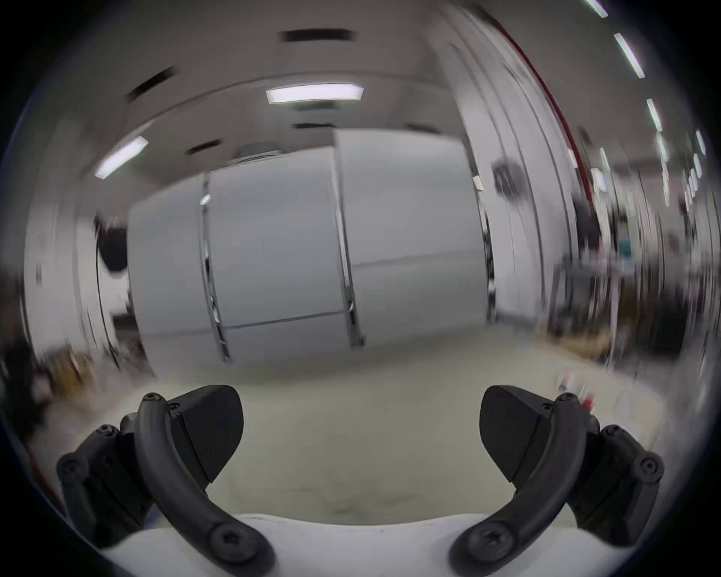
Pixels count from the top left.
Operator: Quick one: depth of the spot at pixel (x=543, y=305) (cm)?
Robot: That's 163.3 cm.
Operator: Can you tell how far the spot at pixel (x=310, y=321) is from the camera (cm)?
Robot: It's about 147.5 cm away.
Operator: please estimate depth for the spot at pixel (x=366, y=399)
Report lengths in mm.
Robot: About 619 mm from the camera.
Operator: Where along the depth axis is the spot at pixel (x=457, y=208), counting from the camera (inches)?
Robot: Looks like 61.1 in.
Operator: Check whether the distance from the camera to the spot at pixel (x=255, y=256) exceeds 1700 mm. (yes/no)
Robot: No.
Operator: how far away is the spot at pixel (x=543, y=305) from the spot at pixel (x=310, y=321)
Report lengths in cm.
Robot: Straight line: 220.6 cm.
